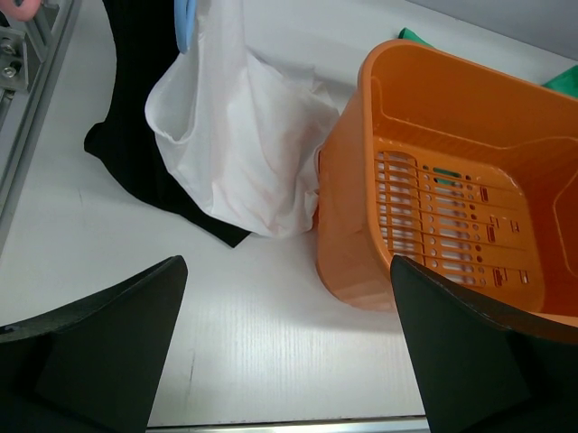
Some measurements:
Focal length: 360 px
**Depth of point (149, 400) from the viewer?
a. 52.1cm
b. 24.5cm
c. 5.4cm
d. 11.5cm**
d.

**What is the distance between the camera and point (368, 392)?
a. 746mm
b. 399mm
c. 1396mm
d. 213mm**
b.

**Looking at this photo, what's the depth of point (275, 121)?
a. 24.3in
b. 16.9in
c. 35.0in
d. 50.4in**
b.

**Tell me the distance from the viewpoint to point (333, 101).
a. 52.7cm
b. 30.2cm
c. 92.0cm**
a.

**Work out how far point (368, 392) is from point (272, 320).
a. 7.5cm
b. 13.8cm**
b.

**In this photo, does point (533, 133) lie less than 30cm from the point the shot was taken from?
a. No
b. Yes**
a.

